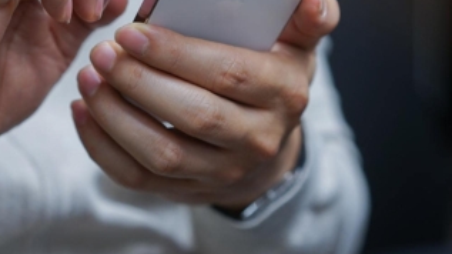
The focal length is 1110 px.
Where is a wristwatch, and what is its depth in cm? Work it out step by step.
Position in the image: (270, 193)
Opposite edges: (233, 219), (304, 164)
Size in pixels = √((304 − 233)² + (219 − 164)²) = 90 px
Actual size ≈ 4.9 cm
Distance = focal length × actual size ÷ size in pixels = 1110 × 4.9 ÷ 90 = 60.4 cm
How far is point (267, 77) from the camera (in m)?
0.52
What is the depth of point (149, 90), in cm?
49.6
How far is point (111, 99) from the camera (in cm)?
51.1
